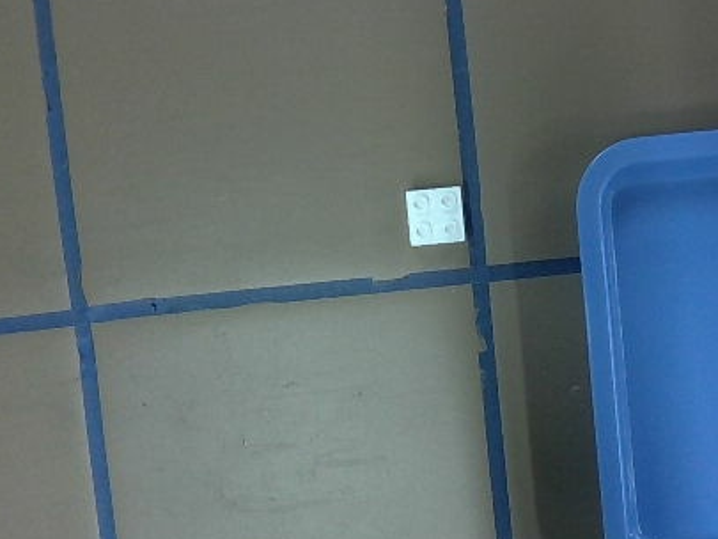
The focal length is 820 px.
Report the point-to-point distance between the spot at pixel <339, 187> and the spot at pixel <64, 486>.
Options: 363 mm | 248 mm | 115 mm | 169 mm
248 mm
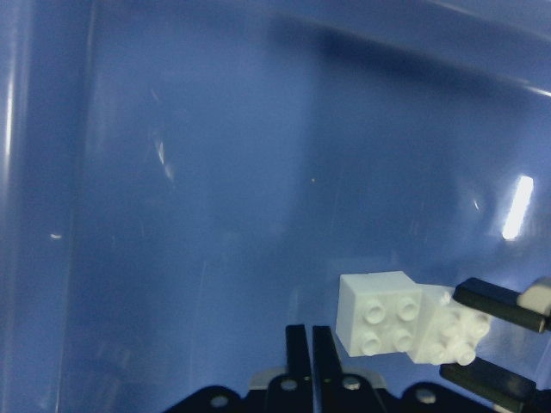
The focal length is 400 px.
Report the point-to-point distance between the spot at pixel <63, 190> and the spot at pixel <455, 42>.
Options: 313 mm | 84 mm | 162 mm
162 mm
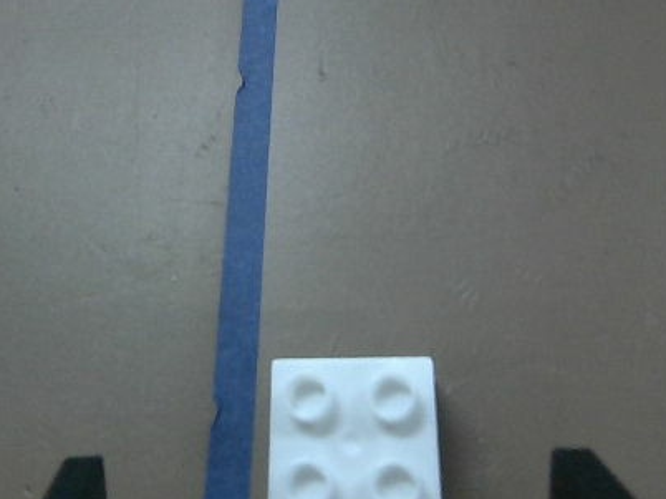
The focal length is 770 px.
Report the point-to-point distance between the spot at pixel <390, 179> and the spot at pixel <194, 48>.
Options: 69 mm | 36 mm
69 mm
